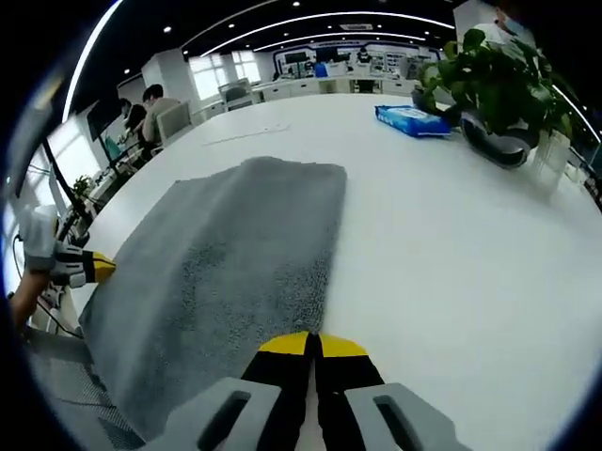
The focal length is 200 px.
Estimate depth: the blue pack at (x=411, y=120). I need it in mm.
approximately 304 millimeters
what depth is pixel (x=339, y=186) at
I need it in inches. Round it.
approximately 8 inches
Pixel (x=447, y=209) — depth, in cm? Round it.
approximately 18 centimeters
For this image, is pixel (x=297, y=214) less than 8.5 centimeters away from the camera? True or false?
false
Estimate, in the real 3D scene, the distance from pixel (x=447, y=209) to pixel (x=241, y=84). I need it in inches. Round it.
approximately 113 inches
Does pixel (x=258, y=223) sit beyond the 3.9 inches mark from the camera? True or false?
true
